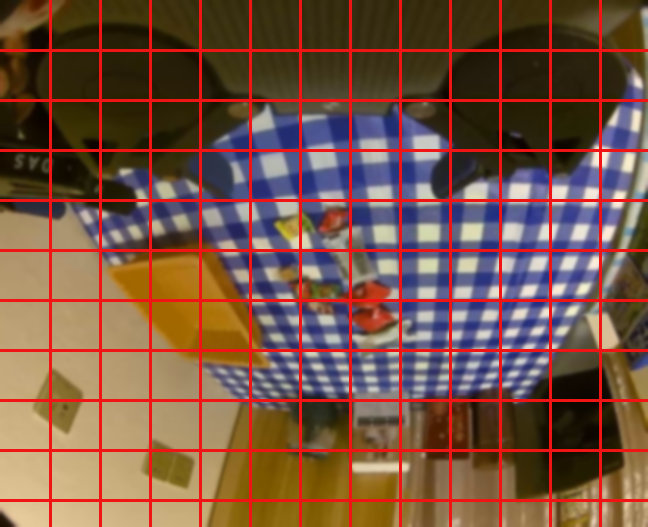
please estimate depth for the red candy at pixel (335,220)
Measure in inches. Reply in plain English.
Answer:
13.6 inches or so.
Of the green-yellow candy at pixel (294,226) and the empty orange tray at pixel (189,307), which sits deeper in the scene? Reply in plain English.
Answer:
The empty orange tray lies farther out.
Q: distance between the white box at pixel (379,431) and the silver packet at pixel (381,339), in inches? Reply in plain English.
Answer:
Approximately 10.7 inches.
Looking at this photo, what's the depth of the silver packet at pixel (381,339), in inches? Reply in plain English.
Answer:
Its depth is about 19.4 inches.
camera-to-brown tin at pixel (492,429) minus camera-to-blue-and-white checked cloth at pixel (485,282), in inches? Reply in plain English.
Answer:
Roughly 6.1 inches farther from the camera.
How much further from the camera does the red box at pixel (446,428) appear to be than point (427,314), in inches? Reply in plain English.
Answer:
About 5.4 inches.
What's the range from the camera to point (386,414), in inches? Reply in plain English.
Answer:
About 24.9 inches.
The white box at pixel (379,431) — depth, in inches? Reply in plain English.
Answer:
23.9 inches or so.
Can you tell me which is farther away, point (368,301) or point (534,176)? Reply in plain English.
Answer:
My answer is point (368,301).
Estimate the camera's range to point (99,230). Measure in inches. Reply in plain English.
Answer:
About 16.5 inches.
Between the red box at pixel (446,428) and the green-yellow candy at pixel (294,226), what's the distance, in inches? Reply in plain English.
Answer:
Around 22.7 inches, point to point.
